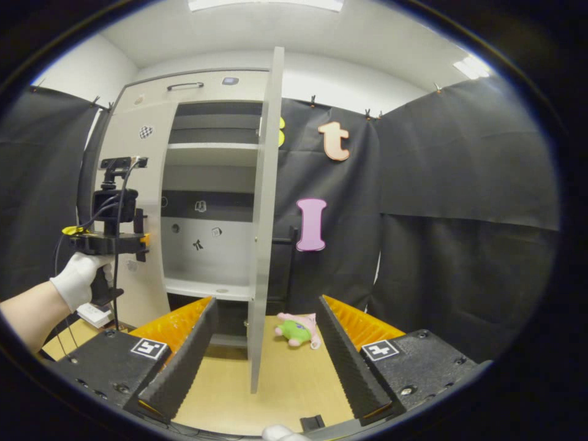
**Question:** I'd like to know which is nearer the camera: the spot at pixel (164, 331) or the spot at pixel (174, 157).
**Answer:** The spot at pixel (164, 331).

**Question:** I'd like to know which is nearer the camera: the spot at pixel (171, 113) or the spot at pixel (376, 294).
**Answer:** The spot at pixel (171, 113).

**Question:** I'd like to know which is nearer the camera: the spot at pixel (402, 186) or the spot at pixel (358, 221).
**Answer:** The spot at pixel (402, 186).

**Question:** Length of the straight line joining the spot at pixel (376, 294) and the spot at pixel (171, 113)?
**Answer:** 1417 mm.

